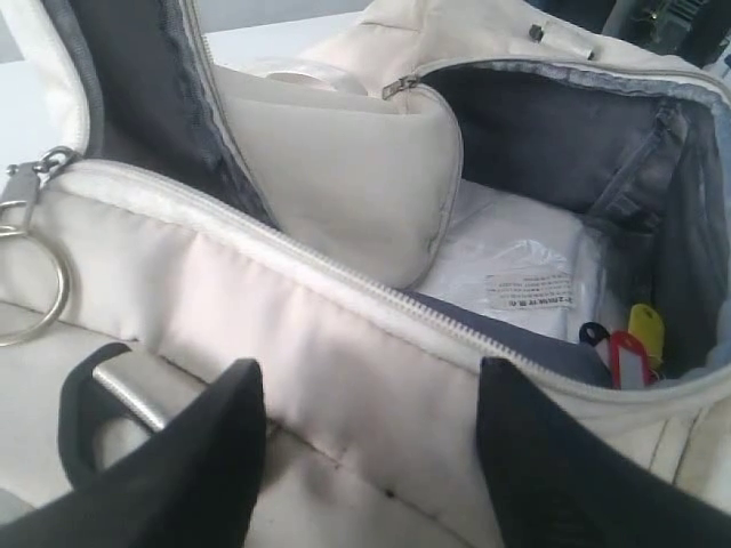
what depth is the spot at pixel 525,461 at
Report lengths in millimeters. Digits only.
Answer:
89
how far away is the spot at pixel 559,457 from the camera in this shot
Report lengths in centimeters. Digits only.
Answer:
7.9
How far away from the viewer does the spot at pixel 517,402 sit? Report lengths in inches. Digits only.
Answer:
3.7
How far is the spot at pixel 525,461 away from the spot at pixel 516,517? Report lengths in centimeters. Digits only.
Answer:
1.2
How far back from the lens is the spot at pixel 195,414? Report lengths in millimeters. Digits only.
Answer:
91
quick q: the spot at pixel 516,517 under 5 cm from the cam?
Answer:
no
